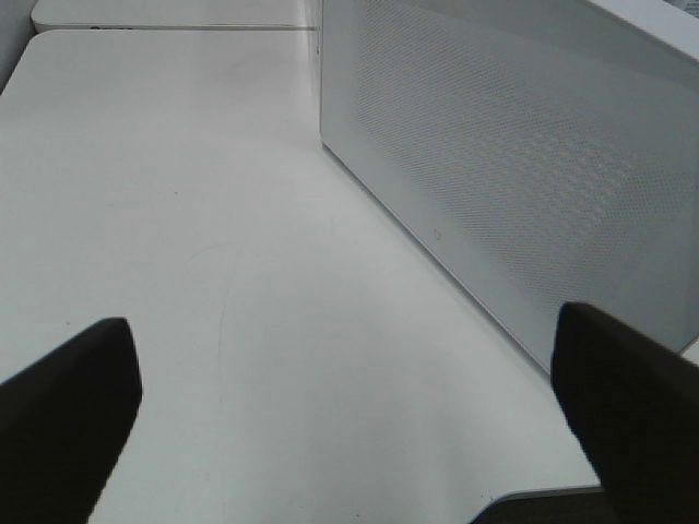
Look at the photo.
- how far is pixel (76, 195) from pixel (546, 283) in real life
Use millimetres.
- 401 mm
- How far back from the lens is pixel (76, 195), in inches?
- 19.2 in
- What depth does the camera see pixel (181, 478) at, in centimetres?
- 33.6 cm
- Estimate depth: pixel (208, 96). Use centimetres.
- 59.4 cm
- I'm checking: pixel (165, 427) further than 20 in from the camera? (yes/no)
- no
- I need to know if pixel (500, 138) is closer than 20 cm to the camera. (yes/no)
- no
